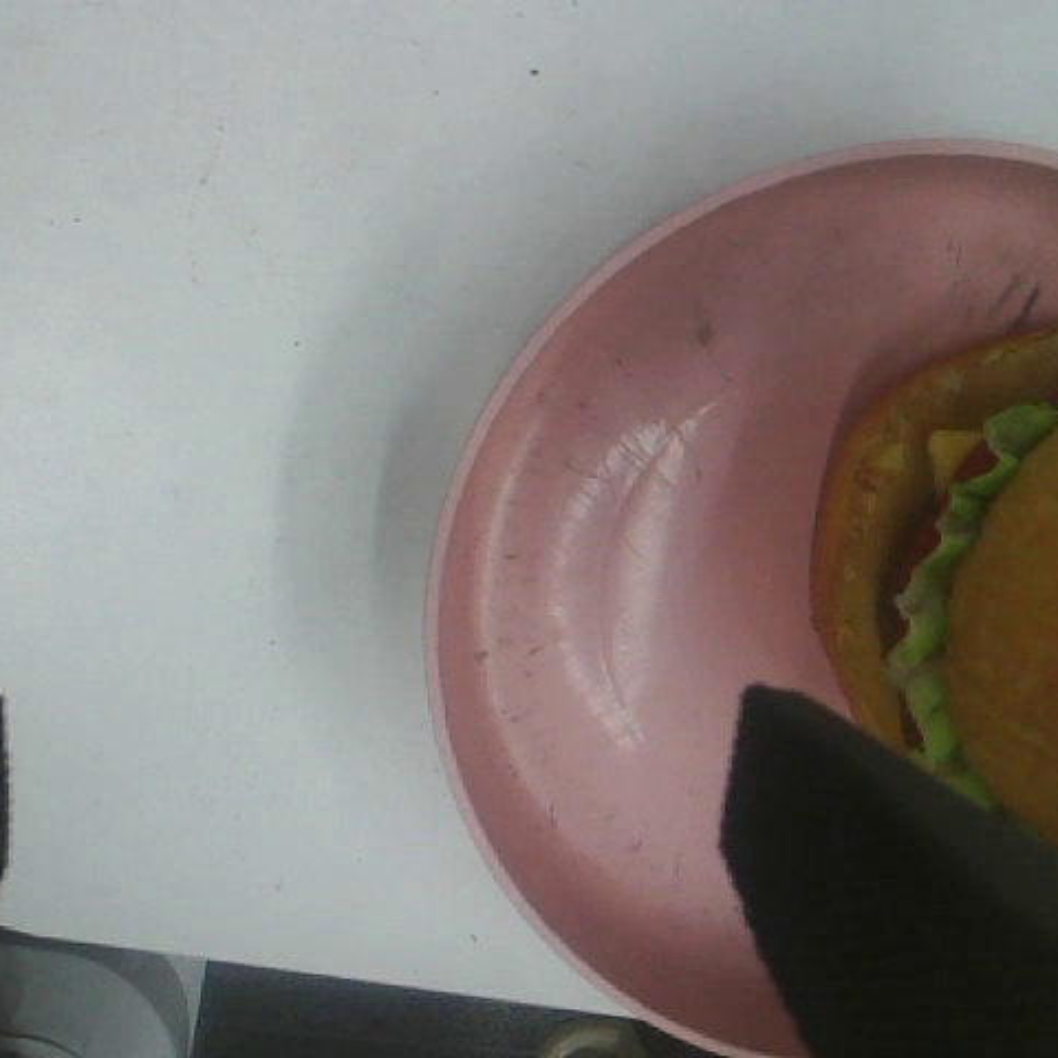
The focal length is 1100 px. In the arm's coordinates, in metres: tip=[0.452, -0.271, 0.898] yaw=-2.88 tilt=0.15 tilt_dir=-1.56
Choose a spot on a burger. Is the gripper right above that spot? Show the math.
Burger: at (944, 534)
Spot straight below the gripper: (331, 487)
Offset right in the picture ≈ 0.110 m
Offset up in the picture ≈ 0.006 m (measured in the arm's xy plane; from this camera angle, the point appears below the landing spot)
Picture right, in the arm's axes = (cos(yaw), sin(yaw)) = (cos(-2.88), sin(-2.88)) = (-0.966, -0.259)
Picture up, in the arm's axes = (-sin(yaw), cos(yaw)) = (0.259, -0.966)
Move = offset right × picture right + offset up × picture up = 0.110 × (-0.966, -0.259) + 0.006 × (0.259, -0.966) = (-0.105, -0.034) m
New position = tip + move = (0.452, -0.271) + (-0.105, -0.034) = (0.347, -0.305) m
Length of the move = √((-0.105)² + (-0.034)²) = 0.110 m
Lined up (within 0.02 m)? 0.110 ≥ 0.02, so no
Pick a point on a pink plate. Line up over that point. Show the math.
Pink plate: at (620, 574)
Spot straight below the gripper: (331, 487)
Offset right in the picture ≈ 0.070 m
Offset up in the picture ≈ -0.021 m
Picture right, in the arm's axes = (cos(yaw), sin(yaw)) = (cos(-2.88), sin(-2.88)) = (-0.966, -0.259)
Picture up, in the arm's axes = (-sin(yaw), cos(yaw)) = (0.259, -0.966)
Move = offset right × picture right + offset up × picture up = 0.070 × (-0.966, -0.259) + (-0.021) × (0.259, -0.966) = (-0.073, 0.002) m
New position = tip + move = (0.452, -0.271) + (-0.073, 0.002) = (0.379, -0.269) m
Length of the move = √((-0.073)² + 0.002²) = 0.073 m
Already lined up (within 0.02 m)? 0.073 ≥ 0.02, so no
